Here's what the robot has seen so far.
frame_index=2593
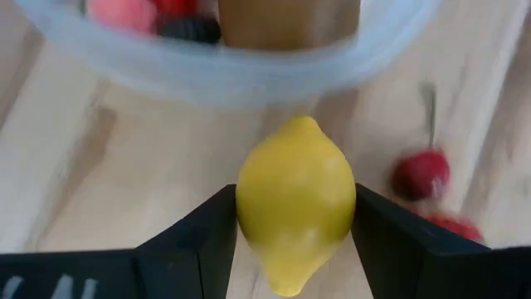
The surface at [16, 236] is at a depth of 126 mm.
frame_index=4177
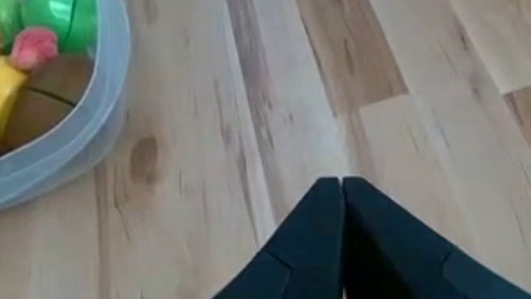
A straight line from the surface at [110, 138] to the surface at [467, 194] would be 195 mm long.
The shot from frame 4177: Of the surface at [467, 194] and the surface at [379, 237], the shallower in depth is the surface at [379, 237].
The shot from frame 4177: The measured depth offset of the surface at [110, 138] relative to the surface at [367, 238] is 247 mm.
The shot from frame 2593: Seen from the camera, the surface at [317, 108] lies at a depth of 124 mm.
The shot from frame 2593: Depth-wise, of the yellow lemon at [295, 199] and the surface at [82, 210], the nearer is the yellow lemon at [295, 199].
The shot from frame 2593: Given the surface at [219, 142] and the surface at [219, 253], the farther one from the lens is the surface at [219, 142].
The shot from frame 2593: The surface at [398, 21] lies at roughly 81 mm from the camera.
